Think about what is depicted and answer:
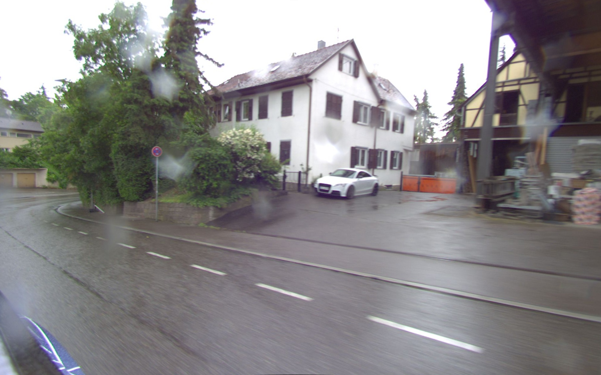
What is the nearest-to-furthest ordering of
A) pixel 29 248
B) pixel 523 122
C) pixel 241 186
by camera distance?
pixel 29 248 < pixel 241 186 < pixel 523 122

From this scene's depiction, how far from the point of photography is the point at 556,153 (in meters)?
17.2

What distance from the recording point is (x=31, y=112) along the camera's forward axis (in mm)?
63533

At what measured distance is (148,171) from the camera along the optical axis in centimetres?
1505

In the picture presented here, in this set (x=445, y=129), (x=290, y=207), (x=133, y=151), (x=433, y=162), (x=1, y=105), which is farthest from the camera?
(x=1, y=105)

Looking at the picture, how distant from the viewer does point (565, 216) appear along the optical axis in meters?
8.97

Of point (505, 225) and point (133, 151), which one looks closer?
point (505, 225)

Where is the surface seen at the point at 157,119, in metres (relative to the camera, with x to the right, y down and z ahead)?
(-6.38, -2.98, 14.37)

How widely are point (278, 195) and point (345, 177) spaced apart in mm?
3224

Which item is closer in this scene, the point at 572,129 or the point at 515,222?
the point at 515,222

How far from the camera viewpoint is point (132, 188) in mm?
15162

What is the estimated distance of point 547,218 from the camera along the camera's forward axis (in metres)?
9.05

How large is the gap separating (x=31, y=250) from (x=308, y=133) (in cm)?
1151

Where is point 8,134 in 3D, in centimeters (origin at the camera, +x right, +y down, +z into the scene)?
(-4874, -857, 5295)

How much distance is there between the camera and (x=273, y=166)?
14009mm

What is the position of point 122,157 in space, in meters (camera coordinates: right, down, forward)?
(-8.59, -1.39, 15.50)

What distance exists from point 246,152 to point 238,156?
0.68m

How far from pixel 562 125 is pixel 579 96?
5531 millimetres

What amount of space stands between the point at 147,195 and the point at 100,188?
214 inches

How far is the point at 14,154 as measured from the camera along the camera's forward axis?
49.9 meters

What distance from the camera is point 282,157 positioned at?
56.8 feet

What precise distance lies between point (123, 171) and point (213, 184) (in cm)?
651

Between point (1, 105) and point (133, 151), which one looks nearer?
point (133, 151)
